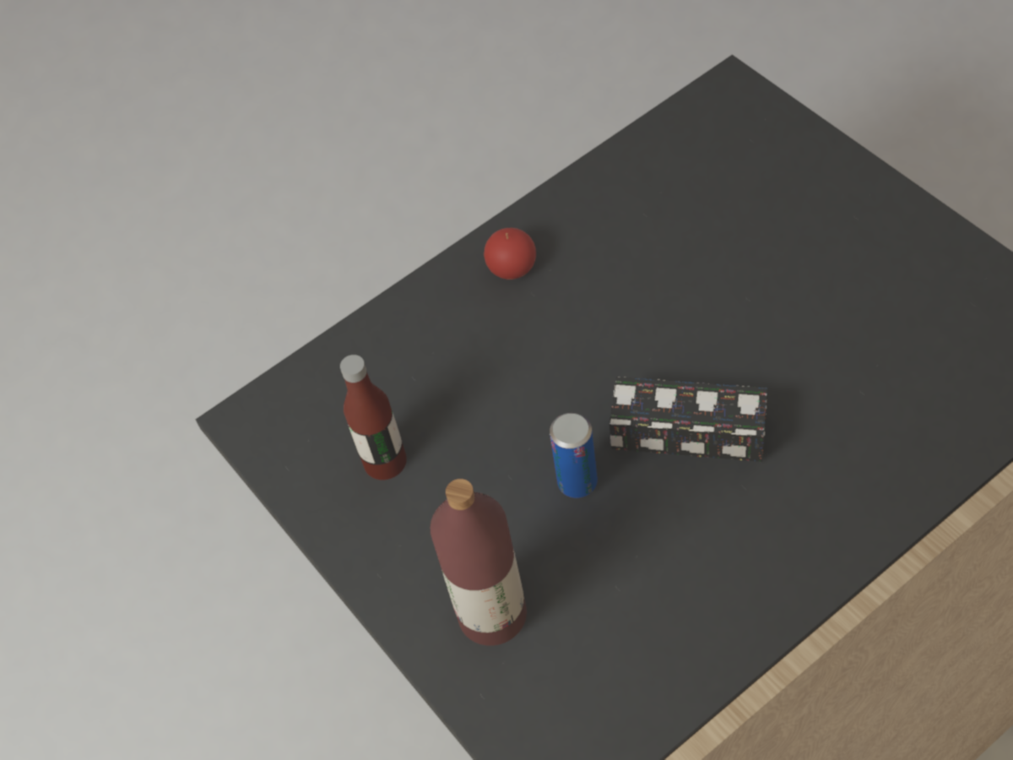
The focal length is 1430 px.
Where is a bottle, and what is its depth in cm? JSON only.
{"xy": [479, 564], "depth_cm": 161.2}
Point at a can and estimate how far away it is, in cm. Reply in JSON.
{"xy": [574, 454], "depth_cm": 180.2}
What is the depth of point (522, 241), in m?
2.072
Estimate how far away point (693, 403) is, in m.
1.884
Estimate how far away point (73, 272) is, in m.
3.110
